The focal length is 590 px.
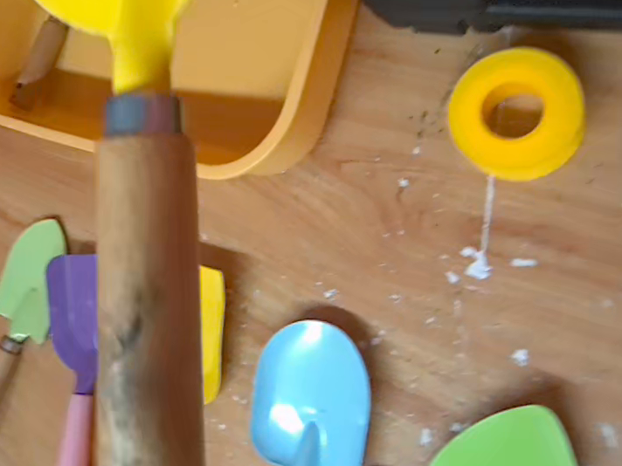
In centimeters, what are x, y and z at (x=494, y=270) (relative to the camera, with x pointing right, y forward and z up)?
(9.0, 33.7, -1.6)

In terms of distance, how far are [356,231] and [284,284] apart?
5.8 centimetres

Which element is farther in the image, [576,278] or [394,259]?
[394,259]

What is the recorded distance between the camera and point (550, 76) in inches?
12.13

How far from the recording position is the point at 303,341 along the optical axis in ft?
1.187

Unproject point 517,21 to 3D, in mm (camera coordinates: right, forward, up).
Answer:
(98, 310, 98)

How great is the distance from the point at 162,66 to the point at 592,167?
0.258 metres

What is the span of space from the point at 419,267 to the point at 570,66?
0.402ft

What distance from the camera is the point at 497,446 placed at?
31.7 cm

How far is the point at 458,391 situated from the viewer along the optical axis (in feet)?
1.115

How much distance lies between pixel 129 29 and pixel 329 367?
262mm

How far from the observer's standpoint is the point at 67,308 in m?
0.451

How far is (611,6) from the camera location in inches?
11.13

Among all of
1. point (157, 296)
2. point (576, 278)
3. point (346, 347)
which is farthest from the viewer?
point (346, 347)

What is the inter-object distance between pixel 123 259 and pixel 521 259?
259mm

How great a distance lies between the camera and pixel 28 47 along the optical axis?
50.8cm

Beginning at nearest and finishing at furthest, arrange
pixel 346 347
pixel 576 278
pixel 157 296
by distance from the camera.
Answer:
pixel 157 296 < pixel 576 278 < pixel 346 347

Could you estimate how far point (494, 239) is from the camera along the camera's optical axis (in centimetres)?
33.9

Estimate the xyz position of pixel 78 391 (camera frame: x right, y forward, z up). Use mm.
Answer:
(-182, 442, -115)

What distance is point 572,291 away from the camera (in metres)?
0.322

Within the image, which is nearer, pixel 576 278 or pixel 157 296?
pixel 157 296

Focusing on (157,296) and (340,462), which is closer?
(157,296)

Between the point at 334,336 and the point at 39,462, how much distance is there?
29.2 centimetres
